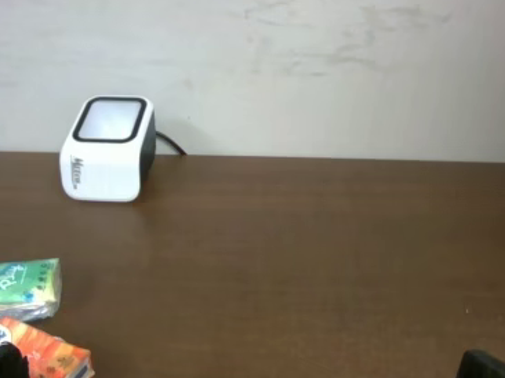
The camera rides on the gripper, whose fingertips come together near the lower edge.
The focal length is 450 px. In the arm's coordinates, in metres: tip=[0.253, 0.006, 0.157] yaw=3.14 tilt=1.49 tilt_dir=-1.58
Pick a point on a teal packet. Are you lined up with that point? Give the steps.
Teal packet: at (14, 289)
Where the gripper would land if lowered straight down: below the picture
Offset right in the picture ≈ -0.167 m
Offset up in the picture ≈ 0.195 m
Picture right, in the arm's axes = (cos(yaw), sin(yaw)) = (cos(3.14), sin(3.14)) = (-1.000, 0.002)
Picture up, in the arm's axes = (-sin(yaw), cos(yaw)) = (-0.002, -1.000)
Move = offset right × picture right + offset up × picture up = -0.167 × (-1.000, 0.002) + 0.195 × (-0.002, -1.000) = (0.167, -0.195) m
Target = tip + move = (0.253, 0.006) + (0.167, -0.195) = (0.420, -0.189) m
Distance to move = √(0.167² + (-0.195)²) = 0.257 m
Lined up (within 0.02 m)? 0.257 ≥ 0.02, so no
